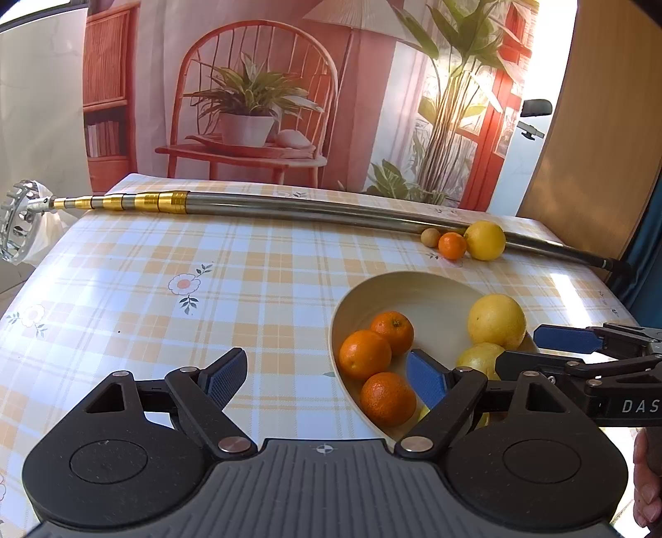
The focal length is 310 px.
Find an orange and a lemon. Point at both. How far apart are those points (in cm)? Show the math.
Orange: pixel (364, 355), depth ≈ 19.8 cm
Lemon: pixel (486, 238), depth ≈ 36.9 cm
Difference in the image plane ≈ 21.5 cm
Depth difference = 36.9 - 19.8 = 17.1 cm
Straight-line distance = sqrt(difference in the image plane^2 + depth difference^2) = sqrt(21.5^2 + 17.1^2) = 27.5 cm
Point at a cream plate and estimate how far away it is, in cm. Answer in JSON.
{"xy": [435, 303], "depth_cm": 29.3}
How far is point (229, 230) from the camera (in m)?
0.357
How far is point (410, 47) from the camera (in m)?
0.567
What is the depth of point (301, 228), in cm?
38.4
